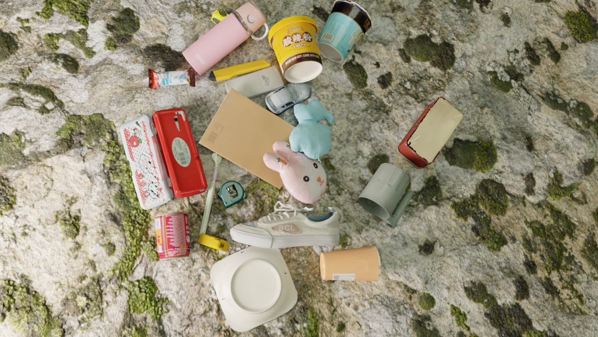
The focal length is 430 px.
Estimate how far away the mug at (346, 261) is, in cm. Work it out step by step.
Edges: (319, 263), (380, 263)
Actual size parallel to the image plane ≈ 13.5 cm
Size in the image = 380 − 319 = 61 px
Distance from the camera = focal length × actual size ÷ size in the image = 430 × 13.5 ÷ 61 = 95.2 cm
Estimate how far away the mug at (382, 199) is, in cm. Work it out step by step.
Edges: (403, 170), (374, 215)
Actual size parallel to the image plane ≈ 12.5 cm
Size in the image = √((403 − 374)² + (215 − 170)²) = 54 px
Distance from the camera = focal length × actual size ÷ size in the image = 430 × 12.5 ÷ 54 = 99.5 cm
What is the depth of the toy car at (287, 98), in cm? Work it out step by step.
Edges: (267, 107), (310, 85)
Actual size parallel to the image plane ≈ 11.4 cm
Size in the image = √((310 − 267)² + (107 − 85)²) = 48 px
Distance from the camera = focal length × actual size ÷ size in the image = 430 × 11.4 ÷ 48 = 102.1 cm
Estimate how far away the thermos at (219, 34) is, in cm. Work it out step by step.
Edges: (189, 64), (260, 9)
Actual size parallel to the image plane ≈ 20.4 cm
Size in the image = √((260 − 189)² + (64 − 9)²) = 90 px
Distance from the camera = focal length × actual size ÷ size in the image = 430 × 20.4 ÷ 90 = 97.5 cm
